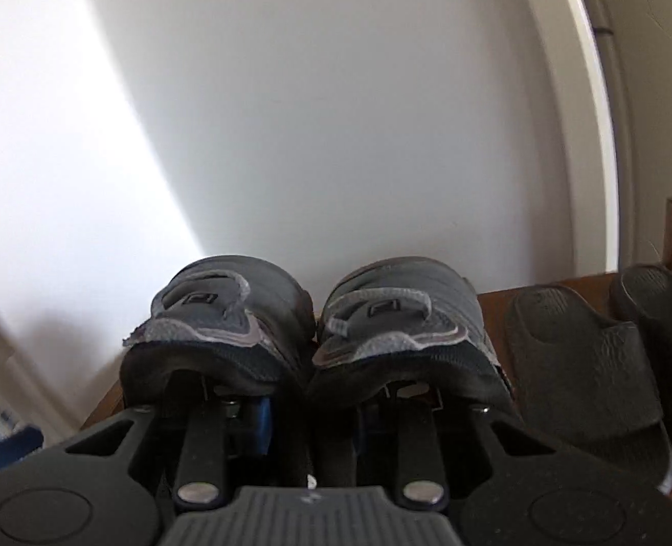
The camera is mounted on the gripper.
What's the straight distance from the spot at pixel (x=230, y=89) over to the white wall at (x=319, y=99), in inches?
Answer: About 5.1 in.
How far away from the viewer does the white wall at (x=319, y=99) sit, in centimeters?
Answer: About 46.7 cm.
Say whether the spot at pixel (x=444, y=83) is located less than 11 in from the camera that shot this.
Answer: No.
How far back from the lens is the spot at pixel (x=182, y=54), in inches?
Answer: About 18.0 in.
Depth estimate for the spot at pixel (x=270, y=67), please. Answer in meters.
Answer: About 0.454 m.
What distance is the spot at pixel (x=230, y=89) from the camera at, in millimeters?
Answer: About 479 mm.
